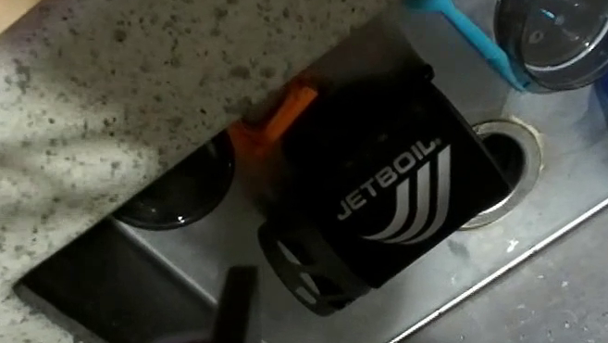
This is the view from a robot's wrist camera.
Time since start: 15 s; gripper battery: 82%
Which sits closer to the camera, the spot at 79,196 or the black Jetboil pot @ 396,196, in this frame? spot at 79,196
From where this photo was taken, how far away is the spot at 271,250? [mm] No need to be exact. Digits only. 518
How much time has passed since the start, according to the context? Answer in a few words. 15 s
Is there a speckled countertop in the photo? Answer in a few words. Yes, there is.
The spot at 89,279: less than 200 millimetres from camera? Nope
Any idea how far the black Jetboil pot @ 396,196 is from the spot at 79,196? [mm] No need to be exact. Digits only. 225
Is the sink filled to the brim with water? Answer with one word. No
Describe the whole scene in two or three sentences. A black Jetboil pot lies on its side in a metal sink, near the drain. A speckled stone-like counter covers the upper left, with a dark round item partly hidden beneath its edge. A blue item and a clear, rounded container are at the top right.
